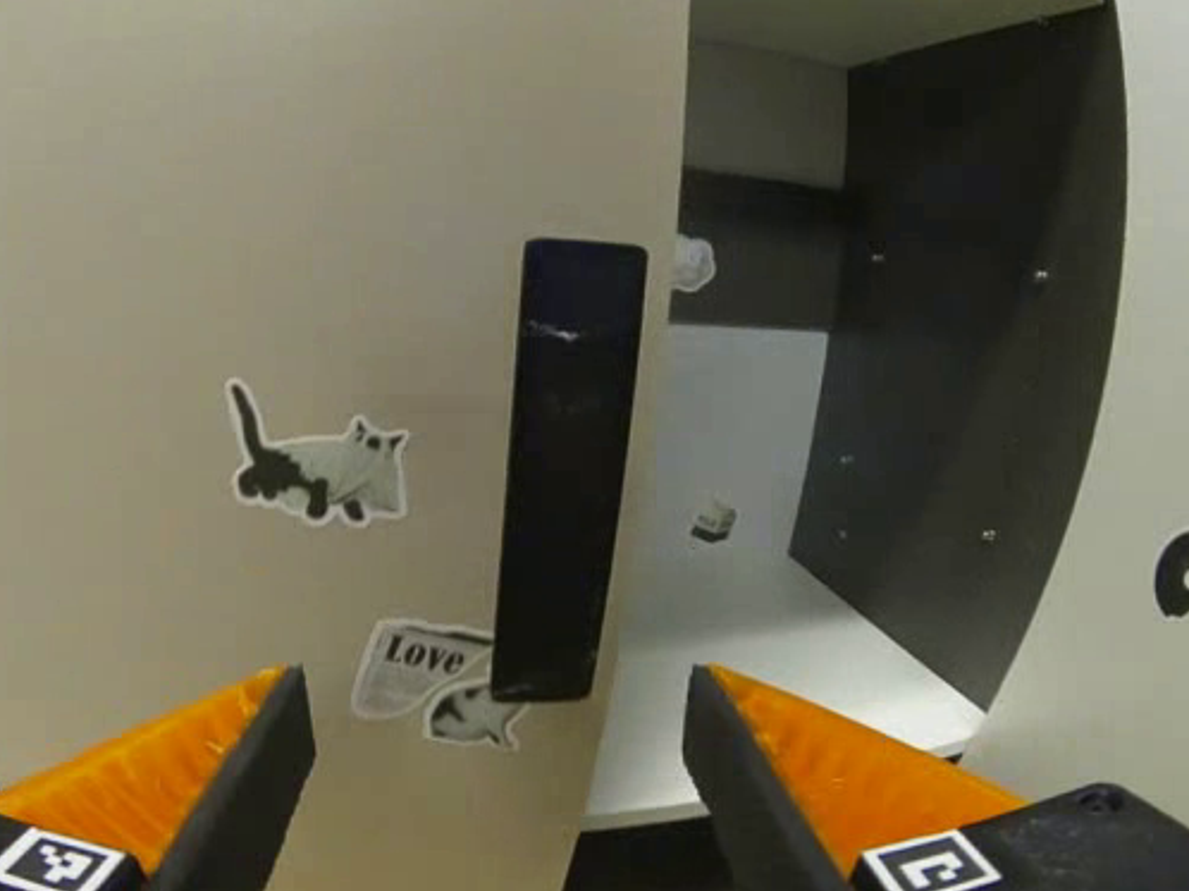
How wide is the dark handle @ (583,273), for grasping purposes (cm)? 2.8 cm
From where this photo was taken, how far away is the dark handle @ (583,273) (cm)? 16.8 cm
